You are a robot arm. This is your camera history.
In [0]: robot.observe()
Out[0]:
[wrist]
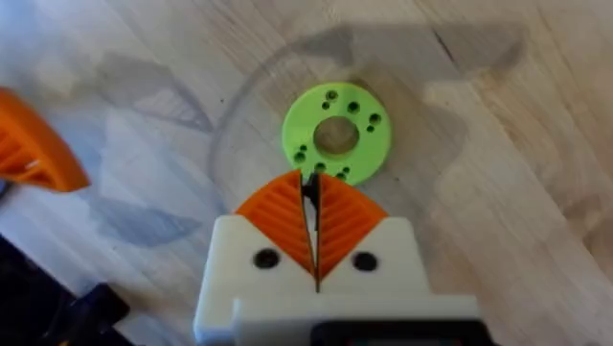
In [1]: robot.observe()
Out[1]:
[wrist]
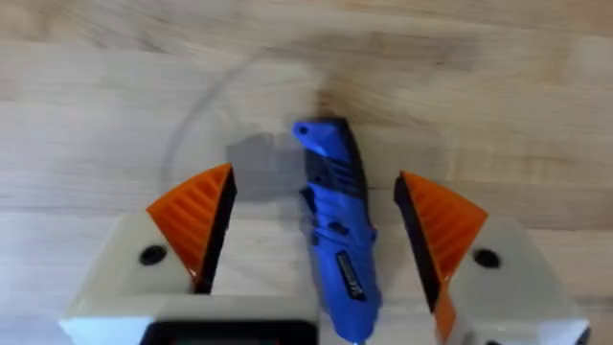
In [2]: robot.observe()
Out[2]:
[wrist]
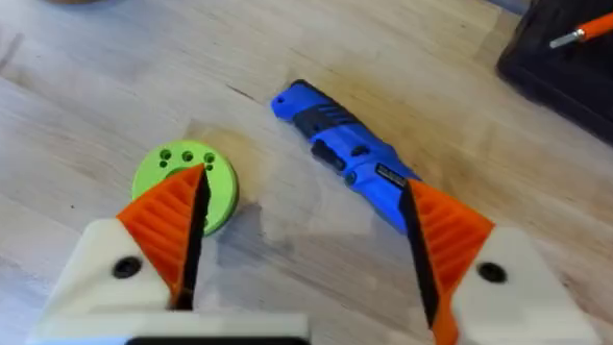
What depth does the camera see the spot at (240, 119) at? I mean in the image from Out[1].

11.4 inches

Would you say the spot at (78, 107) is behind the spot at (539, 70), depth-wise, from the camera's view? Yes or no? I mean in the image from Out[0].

Yes

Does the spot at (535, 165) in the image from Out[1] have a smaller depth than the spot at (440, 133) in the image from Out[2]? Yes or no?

Yes

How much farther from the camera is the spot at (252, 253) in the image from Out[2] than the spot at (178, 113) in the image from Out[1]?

2.6 inches

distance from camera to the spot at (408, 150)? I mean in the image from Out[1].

12.2 inches

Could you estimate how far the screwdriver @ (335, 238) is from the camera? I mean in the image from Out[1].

10.9 inches

